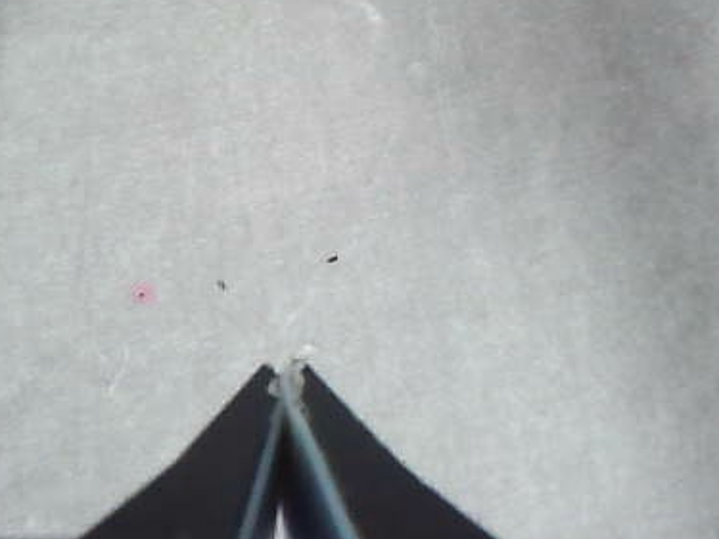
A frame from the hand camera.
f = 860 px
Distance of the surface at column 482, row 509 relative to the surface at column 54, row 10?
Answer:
30.8 cm
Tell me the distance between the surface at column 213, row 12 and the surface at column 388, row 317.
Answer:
17.2 cm
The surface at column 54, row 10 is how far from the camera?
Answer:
41.2 cm
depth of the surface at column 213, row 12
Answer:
41.6 cm
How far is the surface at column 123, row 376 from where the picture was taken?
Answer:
38.7 cm
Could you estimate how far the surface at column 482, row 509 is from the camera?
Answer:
38.7 cm
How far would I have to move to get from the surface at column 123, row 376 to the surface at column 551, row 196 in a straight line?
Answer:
21.3 cm
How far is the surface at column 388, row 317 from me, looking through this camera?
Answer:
39.7 cm
